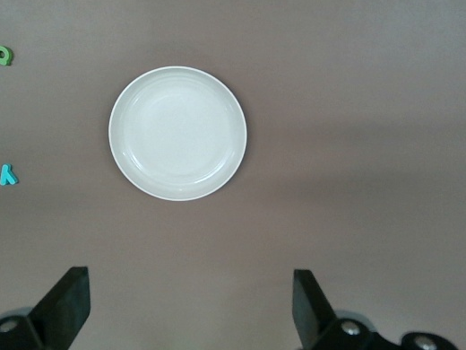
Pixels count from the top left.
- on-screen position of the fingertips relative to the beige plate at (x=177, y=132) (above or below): below
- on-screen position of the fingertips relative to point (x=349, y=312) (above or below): above
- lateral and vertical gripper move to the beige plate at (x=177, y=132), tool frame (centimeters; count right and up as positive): -4.5, 4.5
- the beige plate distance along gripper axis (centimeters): 36.2
